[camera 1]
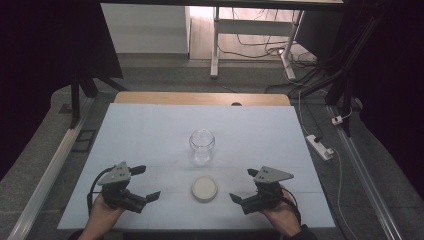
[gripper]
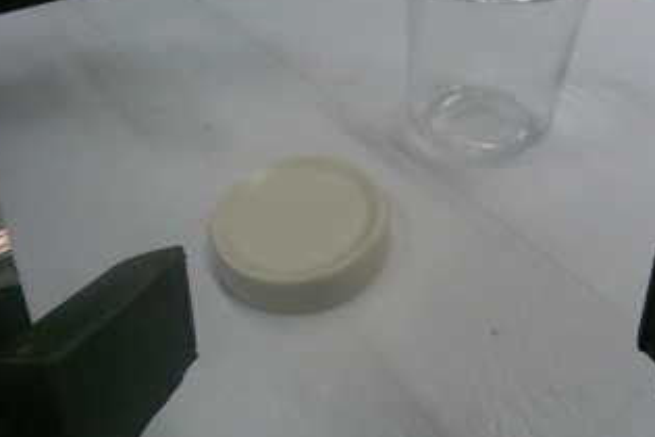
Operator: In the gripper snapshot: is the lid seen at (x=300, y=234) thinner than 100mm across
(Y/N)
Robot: Y
